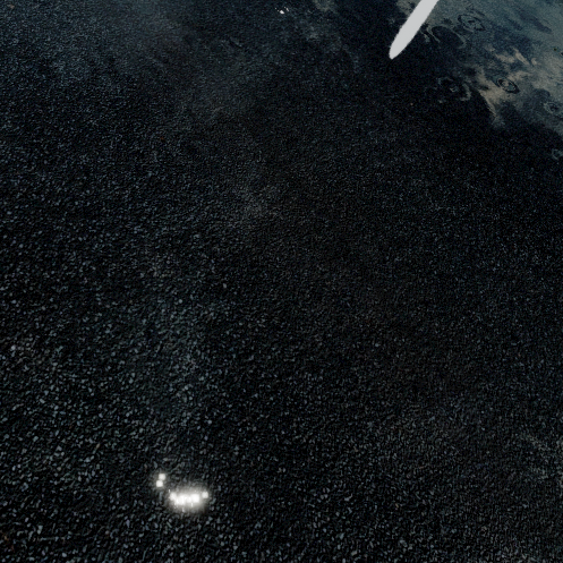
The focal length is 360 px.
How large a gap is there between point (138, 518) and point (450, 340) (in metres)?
1.28

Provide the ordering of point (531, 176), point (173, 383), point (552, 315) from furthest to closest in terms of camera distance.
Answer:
point (531, 176) > point (552, 315) > point (173, 383)

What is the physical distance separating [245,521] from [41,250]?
1120 mm

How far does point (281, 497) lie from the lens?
1.06 m

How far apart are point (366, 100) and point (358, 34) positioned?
787 millimetres

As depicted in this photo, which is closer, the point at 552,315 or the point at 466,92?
the point at 552,315

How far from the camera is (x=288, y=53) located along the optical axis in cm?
233

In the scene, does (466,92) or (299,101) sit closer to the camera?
(299,101)

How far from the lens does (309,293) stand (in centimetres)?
146

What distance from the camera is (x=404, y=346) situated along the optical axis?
1445 mm

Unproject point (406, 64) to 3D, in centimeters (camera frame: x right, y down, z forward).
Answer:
(87, -153, 264)

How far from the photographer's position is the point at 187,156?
1.67 metres

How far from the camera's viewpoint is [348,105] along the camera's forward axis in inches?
86.5

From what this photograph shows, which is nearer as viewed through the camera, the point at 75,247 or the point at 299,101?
the point at 75,247

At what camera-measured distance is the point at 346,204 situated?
1768 mm

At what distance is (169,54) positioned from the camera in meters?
2.02

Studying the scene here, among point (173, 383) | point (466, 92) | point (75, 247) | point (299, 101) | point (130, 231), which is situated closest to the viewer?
point (173, 383)

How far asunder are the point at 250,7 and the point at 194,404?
8.66ft

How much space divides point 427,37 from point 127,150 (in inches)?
103

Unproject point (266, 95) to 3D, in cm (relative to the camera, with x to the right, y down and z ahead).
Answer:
(-9, -103, 205)

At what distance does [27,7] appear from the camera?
1924 millimetres

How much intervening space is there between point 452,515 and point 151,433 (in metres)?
0.99

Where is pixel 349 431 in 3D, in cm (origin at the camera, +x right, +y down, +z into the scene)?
(23, 51, 122)
